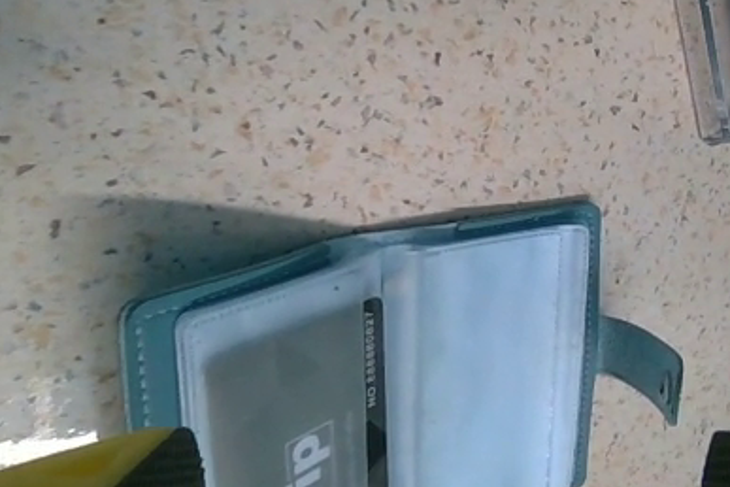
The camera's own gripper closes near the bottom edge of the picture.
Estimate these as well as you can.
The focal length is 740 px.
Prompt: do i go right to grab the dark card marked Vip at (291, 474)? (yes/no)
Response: no

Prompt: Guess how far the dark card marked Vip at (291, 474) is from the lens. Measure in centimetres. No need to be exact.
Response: about 18 centimetres

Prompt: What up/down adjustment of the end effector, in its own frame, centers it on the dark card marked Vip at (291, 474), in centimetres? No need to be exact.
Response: down 7 centimetres

